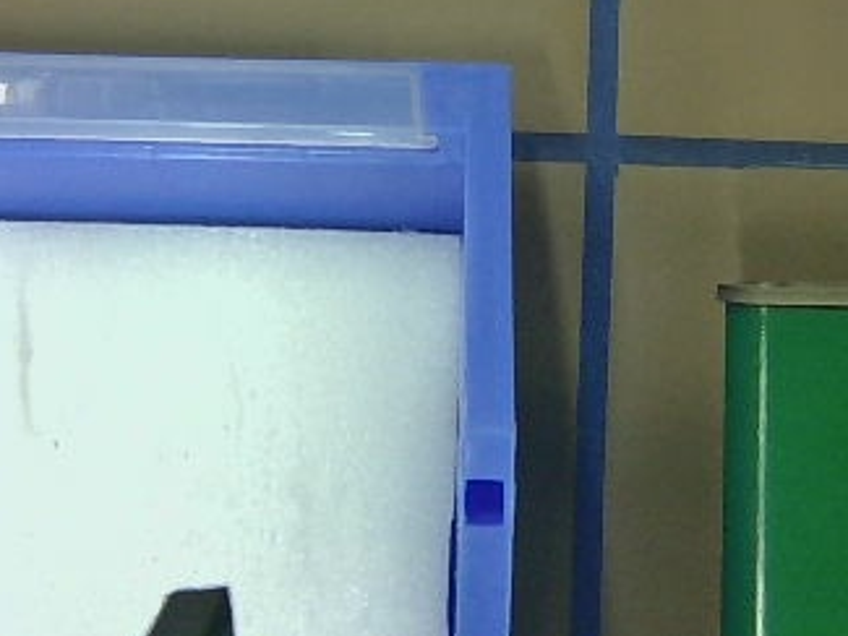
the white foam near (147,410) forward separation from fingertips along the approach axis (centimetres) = 20.8
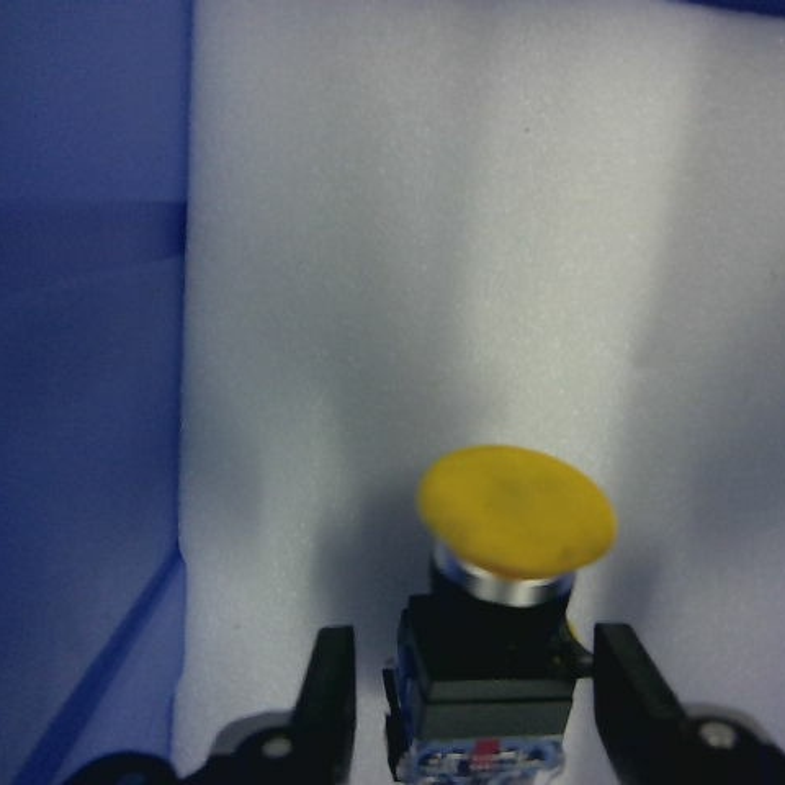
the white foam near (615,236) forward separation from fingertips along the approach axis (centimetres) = 2.0
